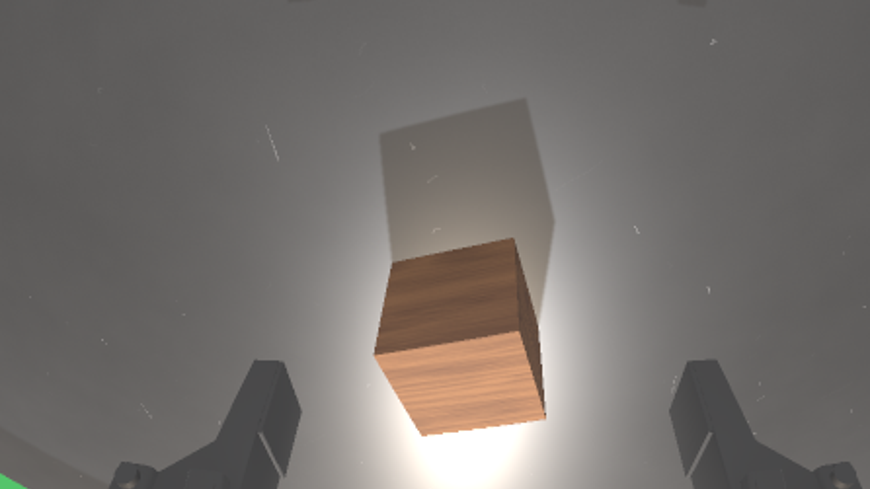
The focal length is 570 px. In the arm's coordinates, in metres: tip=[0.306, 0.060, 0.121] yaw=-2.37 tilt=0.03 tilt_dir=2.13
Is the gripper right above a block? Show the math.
Block: pixel (463, 339)
Spot straight below the gripper: (486, 218)
Offset right in the image ≈ -0.006 m
Offset up in the image ≈ -0.010 m
Image right, in the arm's axes = (cos(yaw), sin(yaw)) = (cos(-2.37), sin(-2.37)) = (-0.717, -0.697)
Image up, in the arm's axes = (-sin(yaw), cos(yaw)) = (0.697, -0.717)
Move = offset right × image right + offset up × image up = -0.006 × (-0.717, -0.697) + (-0.010) × (0.697, -0.717) = (-0.003, 0.011) m
Target = tip + move = (0.306, 0.060) + (-0.003, 0.011) = (0.303, 0.071) m
Length of the move = √((-0.003)² + 0.011²) = 0.011 m
Lined up (within 0.02 m)? 0.011 < 0.02, so yes
